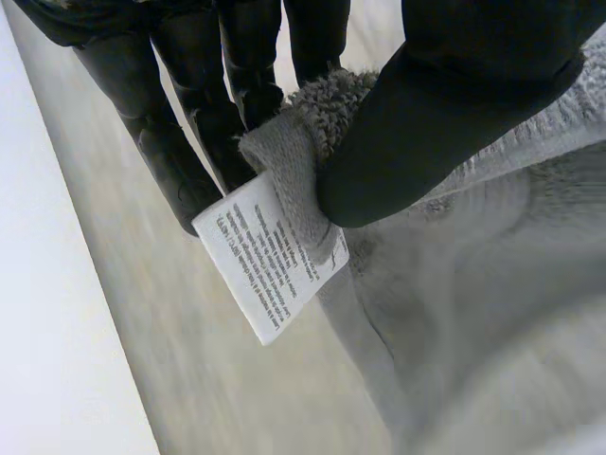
Operator: If I'm looking through this camera, how far away is the towel near 473,323? I need it in centimetres.
Robot: 56.9 cm
Operator: If I'm looking through this camera, how far away is the point at 482,304? I need it in centimetres.
Robot: 57.3 cm
Operator: If I'm looking through this camera, how far away is the point at 417,294? I need it in centimetres.
Robot: 57.8 cm
